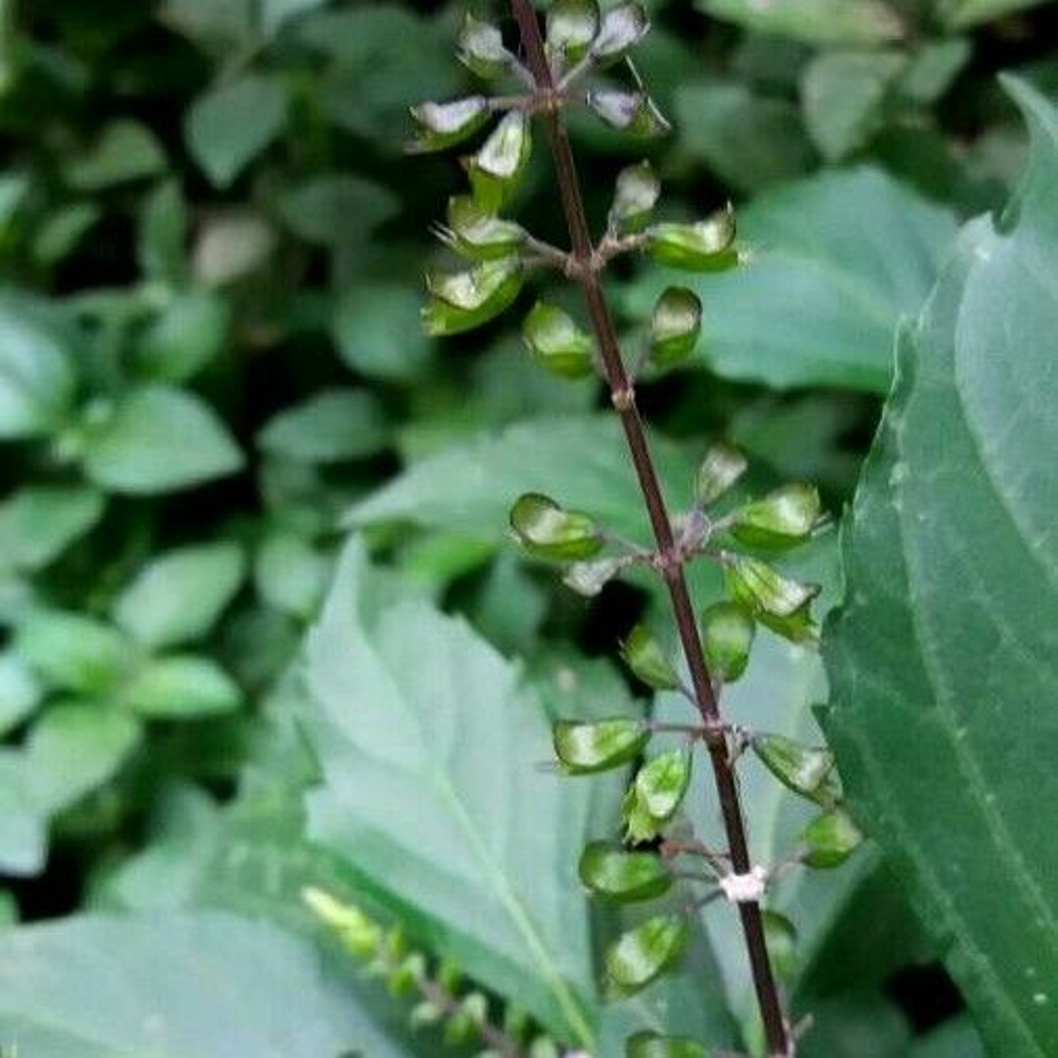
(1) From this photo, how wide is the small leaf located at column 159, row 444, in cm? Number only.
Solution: 1.7
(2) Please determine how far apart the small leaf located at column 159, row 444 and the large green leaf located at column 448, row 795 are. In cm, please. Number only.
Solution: 13.1
